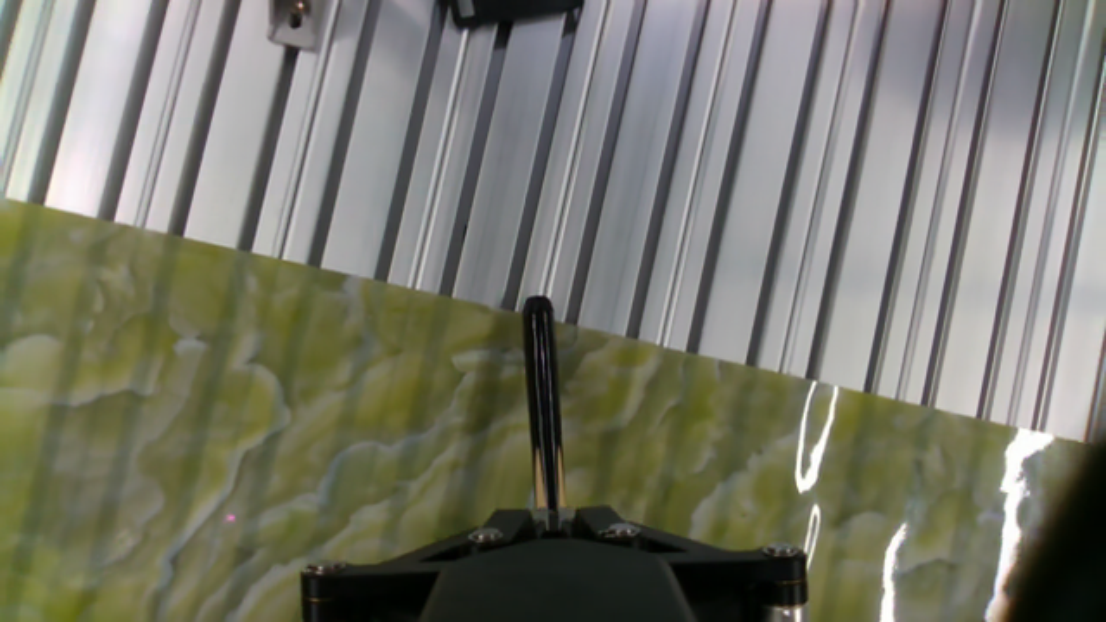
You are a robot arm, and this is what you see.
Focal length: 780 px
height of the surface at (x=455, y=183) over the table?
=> Its height is 0.0 inches.
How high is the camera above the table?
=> The camera is at 19.1 inches.
